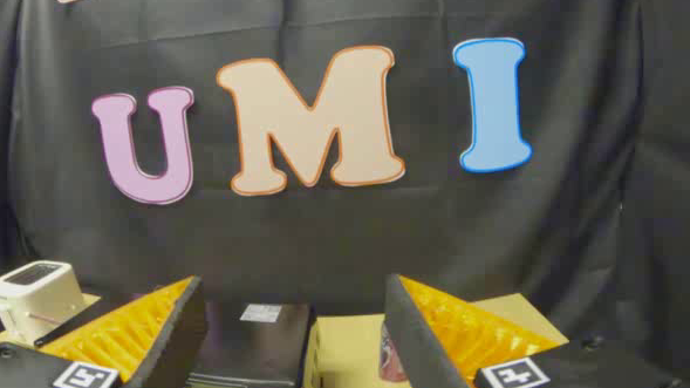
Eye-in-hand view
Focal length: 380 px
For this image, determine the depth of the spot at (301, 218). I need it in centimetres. 78.0
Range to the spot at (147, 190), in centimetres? 80.3
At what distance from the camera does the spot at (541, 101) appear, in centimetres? 69.4
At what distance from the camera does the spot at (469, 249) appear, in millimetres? 786
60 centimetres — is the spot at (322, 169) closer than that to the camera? No.
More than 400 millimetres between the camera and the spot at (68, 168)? Yes.
